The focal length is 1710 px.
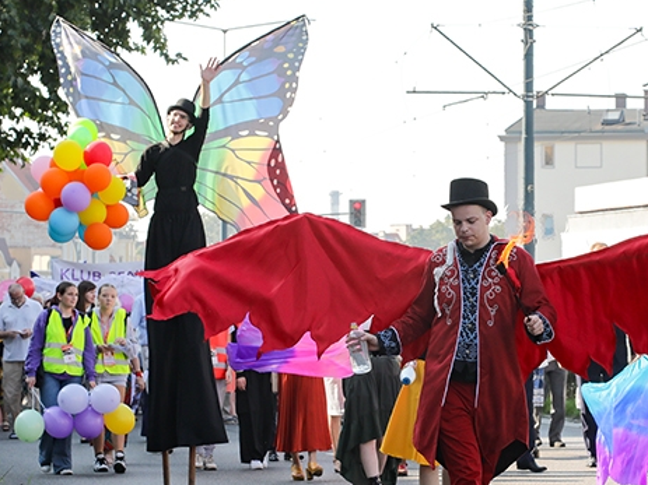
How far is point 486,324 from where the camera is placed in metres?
9.20

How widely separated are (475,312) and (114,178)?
4.48 m

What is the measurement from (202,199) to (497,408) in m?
5.42

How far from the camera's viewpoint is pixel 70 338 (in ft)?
57.7

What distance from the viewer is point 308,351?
50.2ft

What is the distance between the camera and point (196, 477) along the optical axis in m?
16.3

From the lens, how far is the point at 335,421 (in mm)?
16060

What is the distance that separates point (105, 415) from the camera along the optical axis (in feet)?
50.0

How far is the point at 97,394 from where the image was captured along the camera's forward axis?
50.0 ft

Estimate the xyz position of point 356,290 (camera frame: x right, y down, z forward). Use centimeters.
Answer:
(19, 29, 1028)

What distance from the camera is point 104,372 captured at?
57.8 feet

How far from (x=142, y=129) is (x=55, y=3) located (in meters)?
14.0

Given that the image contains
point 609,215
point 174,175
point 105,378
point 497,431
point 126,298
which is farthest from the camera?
point 609,215

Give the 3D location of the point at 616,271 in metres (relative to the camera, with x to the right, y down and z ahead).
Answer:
(1.77, 0.18, 10.28)

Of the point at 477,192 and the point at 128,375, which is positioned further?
the point at 128,375

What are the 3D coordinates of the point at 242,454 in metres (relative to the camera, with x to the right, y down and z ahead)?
(-0.84, 2.19, 17.63)

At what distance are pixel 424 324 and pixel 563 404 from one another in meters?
10.9

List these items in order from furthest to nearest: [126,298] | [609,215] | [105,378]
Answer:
[609,215]
[126,298]
[105,378]

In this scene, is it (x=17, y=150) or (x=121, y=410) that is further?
(x=17, y=150)

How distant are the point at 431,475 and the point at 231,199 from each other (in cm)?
375

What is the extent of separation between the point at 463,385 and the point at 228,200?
5.29 m

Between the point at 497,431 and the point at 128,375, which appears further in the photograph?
the point at 128,375

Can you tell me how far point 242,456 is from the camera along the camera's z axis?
17.6 meters
